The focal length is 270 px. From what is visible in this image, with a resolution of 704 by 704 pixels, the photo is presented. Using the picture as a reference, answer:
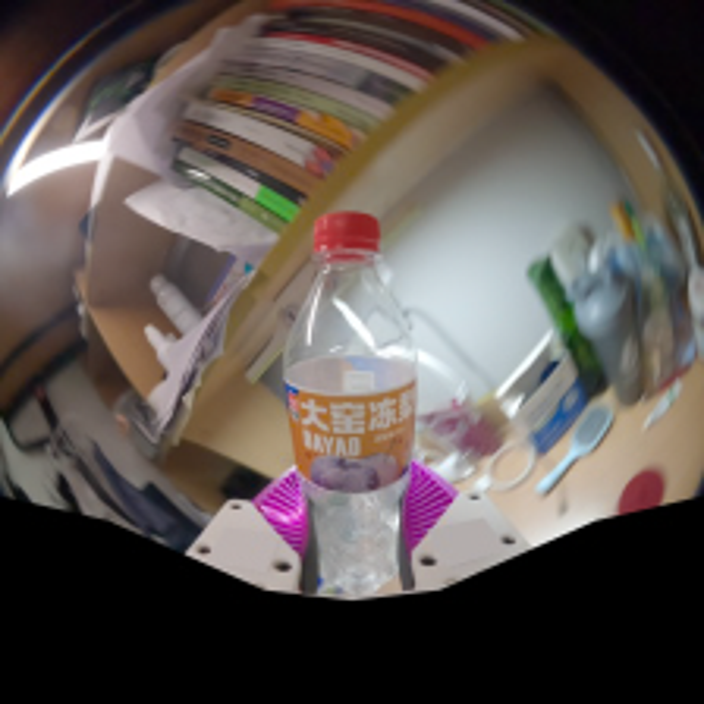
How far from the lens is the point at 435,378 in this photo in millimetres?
641

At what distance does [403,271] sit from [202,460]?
844mm

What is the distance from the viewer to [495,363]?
1.910 feet

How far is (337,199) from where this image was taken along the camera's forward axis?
20.5cm

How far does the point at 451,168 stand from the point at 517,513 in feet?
2.073

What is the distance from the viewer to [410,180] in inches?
12.45

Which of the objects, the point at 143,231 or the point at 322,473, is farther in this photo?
the point at 143,231

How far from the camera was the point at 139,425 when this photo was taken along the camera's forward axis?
1.713ft

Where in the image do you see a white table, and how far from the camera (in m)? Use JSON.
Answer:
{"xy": [520, 221], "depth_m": 0.435}

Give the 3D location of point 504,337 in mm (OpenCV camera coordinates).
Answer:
(338, -28, 551)

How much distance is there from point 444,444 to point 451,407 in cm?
11.2

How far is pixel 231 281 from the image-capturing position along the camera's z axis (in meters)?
0.545

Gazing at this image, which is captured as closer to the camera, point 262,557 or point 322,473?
point 262,557

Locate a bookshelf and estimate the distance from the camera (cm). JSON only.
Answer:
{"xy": [268, 143], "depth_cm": 21.1}

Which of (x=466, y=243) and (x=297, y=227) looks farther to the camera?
(x=466, y=243)

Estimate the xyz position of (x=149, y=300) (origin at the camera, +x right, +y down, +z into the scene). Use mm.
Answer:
(-524, -129, 548)

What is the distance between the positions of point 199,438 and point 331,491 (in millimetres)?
498

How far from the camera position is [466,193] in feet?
1.468

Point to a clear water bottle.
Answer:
(353, 410)

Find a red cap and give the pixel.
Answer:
[347,234]

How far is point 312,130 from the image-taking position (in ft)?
0.647
